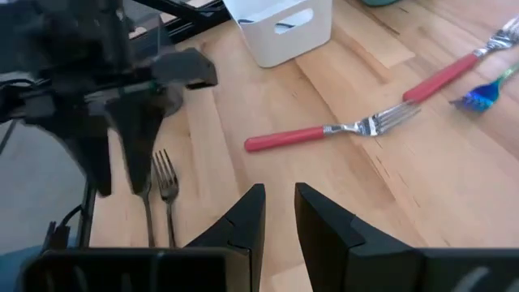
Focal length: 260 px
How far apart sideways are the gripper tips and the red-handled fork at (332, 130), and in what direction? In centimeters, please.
7.5 centimeters right
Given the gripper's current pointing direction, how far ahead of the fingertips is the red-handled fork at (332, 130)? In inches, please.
7.6 inches
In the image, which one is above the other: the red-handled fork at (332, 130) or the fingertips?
the red-handled fork at (332, 130)
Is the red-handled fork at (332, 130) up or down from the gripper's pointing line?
down
